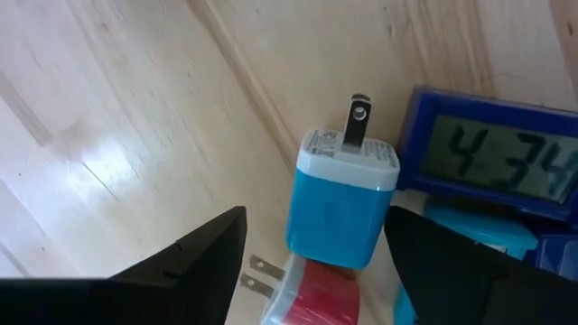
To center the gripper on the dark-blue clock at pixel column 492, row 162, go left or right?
Right

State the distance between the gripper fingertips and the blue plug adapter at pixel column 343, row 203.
Approximately 0.8 in

